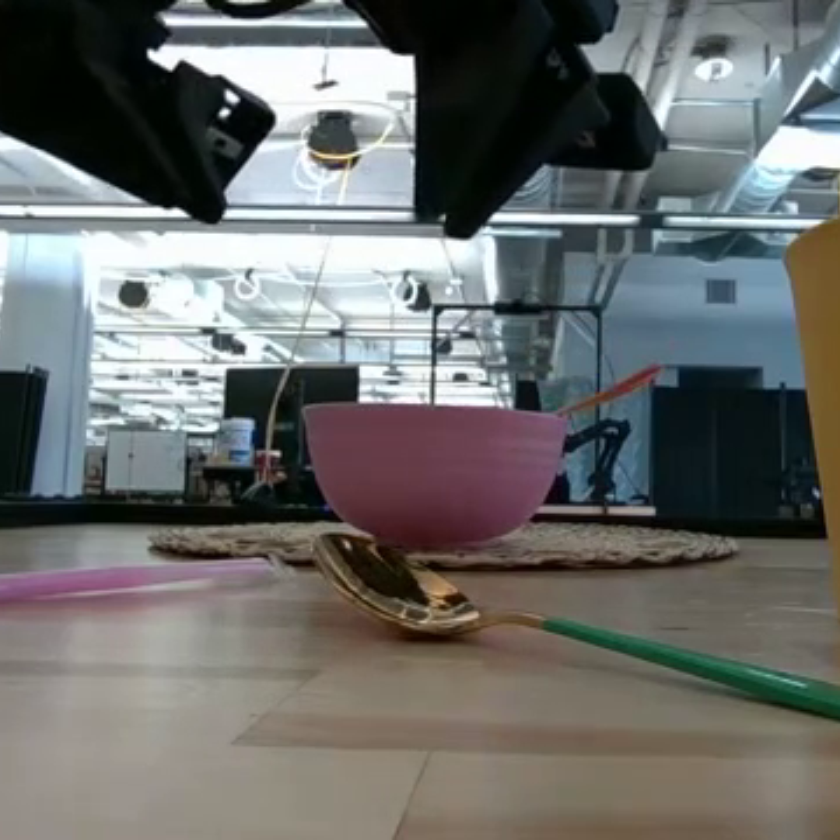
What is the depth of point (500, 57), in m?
0.245
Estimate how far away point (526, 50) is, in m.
0.249
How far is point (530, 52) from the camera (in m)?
0.251
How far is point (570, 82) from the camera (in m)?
0.281
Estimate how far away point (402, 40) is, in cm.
33.1
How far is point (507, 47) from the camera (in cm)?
24.3
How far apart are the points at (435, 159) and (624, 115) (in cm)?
9.9
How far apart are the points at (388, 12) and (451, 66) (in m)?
0.080
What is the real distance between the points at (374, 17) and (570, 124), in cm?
10.4
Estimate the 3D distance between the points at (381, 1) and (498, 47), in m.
0.096
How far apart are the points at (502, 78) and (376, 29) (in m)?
0.107
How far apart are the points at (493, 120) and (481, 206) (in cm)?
3.1
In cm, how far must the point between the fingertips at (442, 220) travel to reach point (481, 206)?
1.6
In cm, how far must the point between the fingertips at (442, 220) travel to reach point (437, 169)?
1.9
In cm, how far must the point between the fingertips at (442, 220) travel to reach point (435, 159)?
2.1
